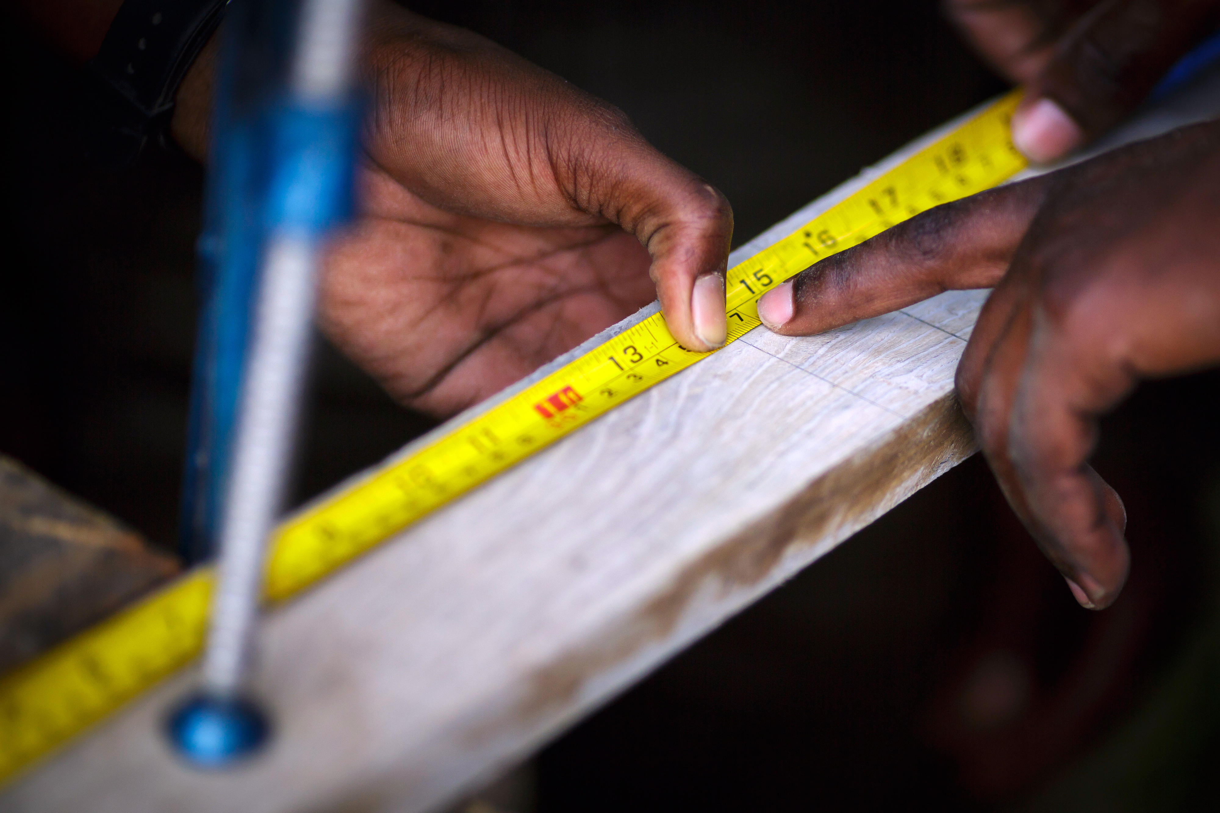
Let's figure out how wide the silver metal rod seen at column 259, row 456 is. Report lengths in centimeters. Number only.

1.4

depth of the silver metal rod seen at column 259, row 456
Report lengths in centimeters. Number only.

33.1

